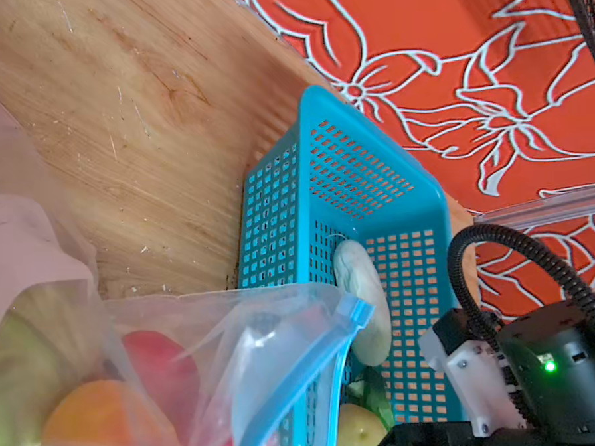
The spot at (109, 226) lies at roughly 0.323 m from the camera.
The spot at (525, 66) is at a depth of 0.630 m.
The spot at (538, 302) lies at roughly 0.885 m from the camera.
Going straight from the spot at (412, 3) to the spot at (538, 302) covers 0.587 m.
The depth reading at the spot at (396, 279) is 0.541 m.
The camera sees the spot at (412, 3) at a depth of 0.549 m.
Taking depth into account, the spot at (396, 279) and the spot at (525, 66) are 0.315 m apart.
